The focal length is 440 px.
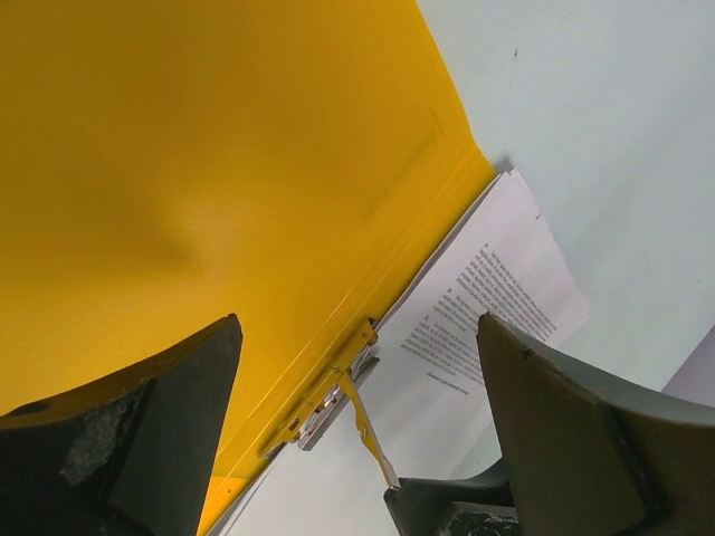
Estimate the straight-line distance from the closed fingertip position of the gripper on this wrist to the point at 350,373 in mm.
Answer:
98

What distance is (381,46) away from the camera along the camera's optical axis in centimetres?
16.2

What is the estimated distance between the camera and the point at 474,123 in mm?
217

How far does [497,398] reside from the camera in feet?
0.416

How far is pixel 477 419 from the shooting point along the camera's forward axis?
0.376 m

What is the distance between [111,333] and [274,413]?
0.101m

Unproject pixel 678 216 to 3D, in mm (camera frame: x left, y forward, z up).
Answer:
(-314, 427, 55)

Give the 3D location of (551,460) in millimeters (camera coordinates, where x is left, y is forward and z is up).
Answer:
(-40, 92, -40)

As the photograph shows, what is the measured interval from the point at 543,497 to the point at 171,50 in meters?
0.148

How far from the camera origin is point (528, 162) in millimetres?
256

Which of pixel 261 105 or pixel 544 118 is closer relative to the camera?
pixel 261 105

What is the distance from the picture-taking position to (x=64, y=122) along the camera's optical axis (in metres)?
0.116

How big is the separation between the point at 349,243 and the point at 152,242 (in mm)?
86

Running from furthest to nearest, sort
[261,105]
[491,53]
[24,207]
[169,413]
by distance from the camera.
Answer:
1. [491,53]
2. [261,105]
3. [24,207]
4. [169,413]

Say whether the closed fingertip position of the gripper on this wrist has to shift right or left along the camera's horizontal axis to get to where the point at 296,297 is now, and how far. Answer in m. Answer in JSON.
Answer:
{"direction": "left", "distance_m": 0.028}

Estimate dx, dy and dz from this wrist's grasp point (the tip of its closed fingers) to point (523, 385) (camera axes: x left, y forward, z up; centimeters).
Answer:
(-4.2, -4.2, -1.1)

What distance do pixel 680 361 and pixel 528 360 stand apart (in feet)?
2.711

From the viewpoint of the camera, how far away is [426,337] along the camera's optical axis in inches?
10.82

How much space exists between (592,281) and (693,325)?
0.429m

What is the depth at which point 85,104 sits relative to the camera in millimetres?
116

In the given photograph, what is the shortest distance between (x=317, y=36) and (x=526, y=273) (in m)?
0.226

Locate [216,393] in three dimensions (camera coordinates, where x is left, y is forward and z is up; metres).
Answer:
(0.041, 0.123, -0.035)

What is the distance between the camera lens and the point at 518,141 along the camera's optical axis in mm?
242

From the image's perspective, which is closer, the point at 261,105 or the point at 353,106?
the point at 261,105

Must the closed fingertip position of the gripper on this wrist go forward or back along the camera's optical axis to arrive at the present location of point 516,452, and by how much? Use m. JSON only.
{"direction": "back", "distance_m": 0.037}

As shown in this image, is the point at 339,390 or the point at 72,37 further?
the point at 339,390

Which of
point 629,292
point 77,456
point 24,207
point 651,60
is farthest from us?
point 629,292
